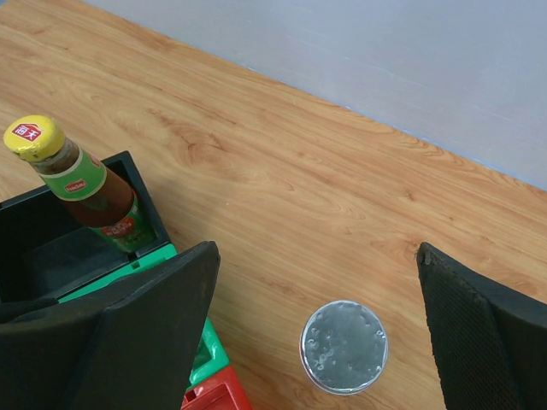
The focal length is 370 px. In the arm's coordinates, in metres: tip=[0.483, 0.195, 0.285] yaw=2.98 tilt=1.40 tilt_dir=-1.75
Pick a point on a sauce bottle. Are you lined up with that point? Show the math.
Sauce bottle: pixel (96, 194)
Spot straight below the gripper: (308, 316)
Error right in the picture ≈ -0.177 m
Error up in the picture ≈ 0.100 m
Picture right, in the arm's axes = (cos(yaw), sin(yaw)) = (cos(2.98), sin(2.98)) = (-0.987, 0.161)
Picture up, in the arm's axes = (-sin(yaw), cos(yaw)) = (-0.161, -0.987)
Move = error right × picture right + error up × picture up = -0.177 × (-0.987, 0.161) + 0.100 × (-0.161, -0.987) = (0.159, -0.127) m
Goal = tip + move = (0.483, 0.195) + (0.159, -0.127) = (0.642, 0.068) m
Distance to move = √(0.159² + (-0.127)²) = 0.203 m
Lined up (within 0.02 m)? 0.203 ≥ 0.02, so no
